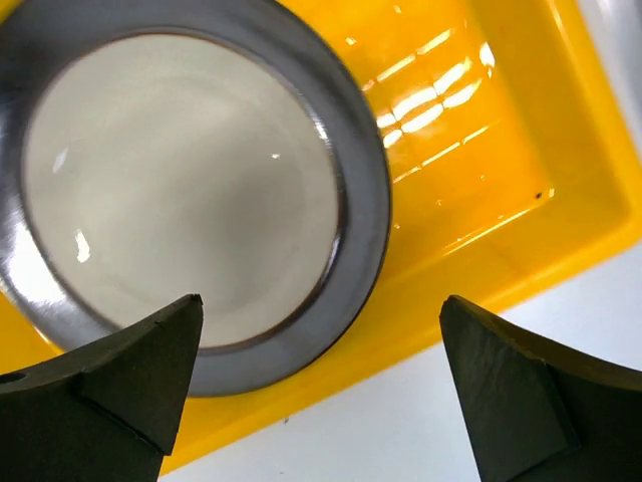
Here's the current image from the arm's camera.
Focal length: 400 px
[request] From where this photo was taken, how far away is the bin @ (471,171)? I need it in metres. Number only.
[reply] 0.227
[request] How should I move, left or right, to get my gripper in line with the bin @ (471,171)?
[reply] right
